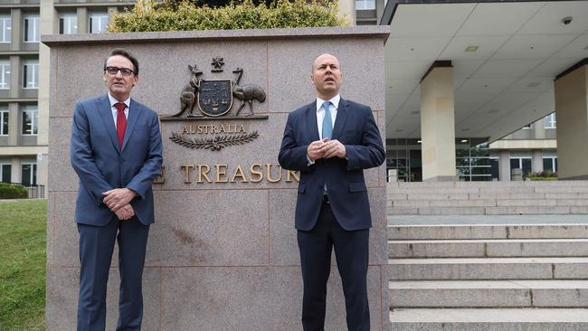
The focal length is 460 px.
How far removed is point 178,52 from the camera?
498 centimetres

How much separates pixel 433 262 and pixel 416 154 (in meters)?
38.6

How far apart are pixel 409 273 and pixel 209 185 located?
102 inches

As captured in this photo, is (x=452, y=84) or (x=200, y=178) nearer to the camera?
(x=200, y=178)

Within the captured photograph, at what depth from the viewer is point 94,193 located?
3701 millimetres

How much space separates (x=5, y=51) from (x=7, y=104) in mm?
4507

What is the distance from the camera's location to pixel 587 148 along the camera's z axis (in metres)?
20.4

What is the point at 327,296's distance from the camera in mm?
4734

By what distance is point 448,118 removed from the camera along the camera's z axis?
19938mm

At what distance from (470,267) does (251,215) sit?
2747mm

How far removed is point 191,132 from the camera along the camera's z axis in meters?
4.91

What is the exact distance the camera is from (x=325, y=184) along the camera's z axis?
12.1 ft

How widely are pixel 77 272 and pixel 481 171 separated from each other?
4407 cm

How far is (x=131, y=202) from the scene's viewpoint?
387 cm

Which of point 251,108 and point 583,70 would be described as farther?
point 583,70

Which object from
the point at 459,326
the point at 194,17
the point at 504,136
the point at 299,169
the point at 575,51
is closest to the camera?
the point at 299,169

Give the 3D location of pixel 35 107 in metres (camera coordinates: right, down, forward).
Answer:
(-21.75, -4.91, 39.16)

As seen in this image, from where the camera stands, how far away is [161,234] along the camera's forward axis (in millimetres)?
4852

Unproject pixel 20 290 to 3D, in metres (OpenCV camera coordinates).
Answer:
(-3.23, 1.48, 5.48)

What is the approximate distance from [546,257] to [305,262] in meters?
3.94

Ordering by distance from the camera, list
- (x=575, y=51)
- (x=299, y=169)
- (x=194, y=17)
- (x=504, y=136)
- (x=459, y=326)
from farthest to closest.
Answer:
(x=504, y=136)
(x=575, y=51)
(x=194, y=17)
(x=459, y=326)
(x=299, y=169)

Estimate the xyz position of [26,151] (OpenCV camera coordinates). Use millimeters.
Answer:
(-22223, -1166, 38656)

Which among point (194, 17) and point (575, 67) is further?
point (575, 67)
